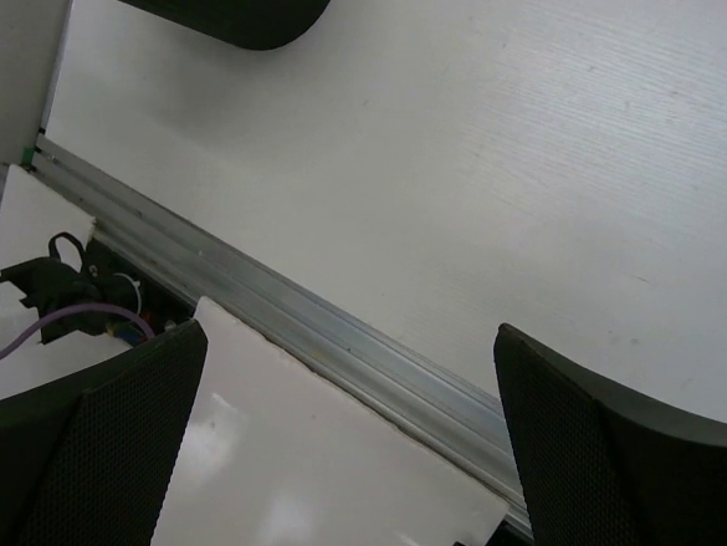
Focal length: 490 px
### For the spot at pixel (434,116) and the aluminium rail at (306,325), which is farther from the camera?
the aluminium rail at (306,325)

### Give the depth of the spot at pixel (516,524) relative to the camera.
459 millimeters

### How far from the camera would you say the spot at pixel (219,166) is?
565 millimeters

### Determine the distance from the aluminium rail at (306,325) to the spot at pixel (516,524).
289 millimeters

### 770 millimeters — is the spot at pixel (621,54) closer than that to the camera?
yes

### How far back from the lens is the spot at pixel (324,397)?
528 millimeters

